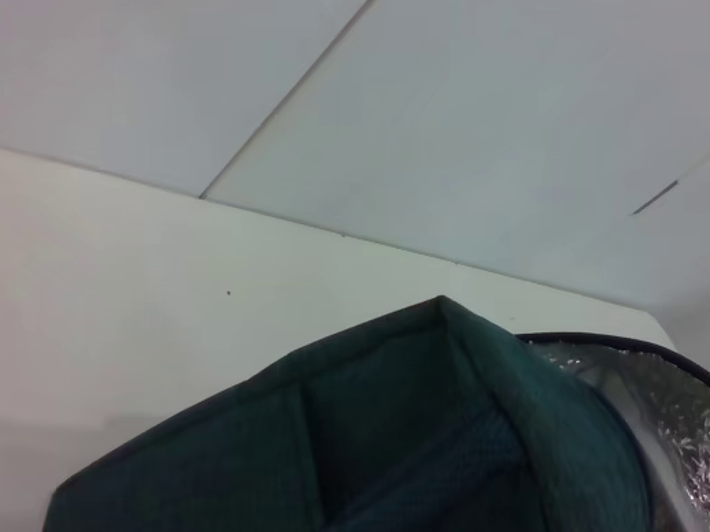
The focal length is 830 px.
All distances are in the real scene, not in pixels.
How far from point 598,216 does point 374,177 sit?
245 millimetres

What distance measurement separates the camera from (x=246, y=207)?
512mm

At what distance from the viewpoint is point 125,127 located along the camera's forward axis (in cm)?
42.3

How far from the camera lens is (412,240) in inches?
24.21

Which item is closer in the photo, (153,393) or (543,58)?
(153,393)

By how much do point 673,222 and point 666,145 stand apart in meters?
0.137

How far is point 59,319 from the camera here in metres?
0.368

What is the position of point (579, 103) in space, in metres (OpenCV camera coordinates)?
(0.146, -0.106, 0.547)

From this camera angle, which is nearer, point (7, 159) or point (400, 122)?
point (7, 159)

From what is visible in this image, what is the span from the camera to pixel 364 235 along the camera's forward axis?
23.07 inches

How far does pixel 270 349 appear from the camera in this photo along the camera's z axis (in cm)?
45.1

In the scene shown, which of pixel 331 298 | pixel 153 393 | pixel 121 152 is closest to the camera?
pixel 153 393

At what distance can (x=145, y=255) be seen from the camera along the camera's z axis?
0.430 metres

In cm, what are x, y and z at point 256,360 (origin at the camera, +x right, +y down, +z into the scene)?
(-5.2, 5.0, 43.9)

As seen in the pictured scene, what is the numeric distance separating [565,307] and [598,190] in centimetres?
15.1

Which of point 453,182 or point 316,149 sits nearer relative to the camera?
point 316,149

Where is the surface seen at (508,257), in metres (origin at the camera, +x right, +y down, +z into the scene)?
(0.127, -0.007, 0.692)

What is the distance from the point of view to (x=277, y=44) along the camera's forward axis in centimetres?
41.4

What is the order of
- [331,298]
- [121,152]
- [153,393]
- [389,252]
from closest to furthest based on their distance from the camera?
[153,393]
[121,152]
[331,298]
[389,252]

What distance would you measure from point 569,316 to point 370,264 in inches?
10.48

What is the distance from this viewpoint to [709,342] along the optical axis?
1.096m

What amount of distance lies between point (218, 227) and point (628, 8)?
268 mm
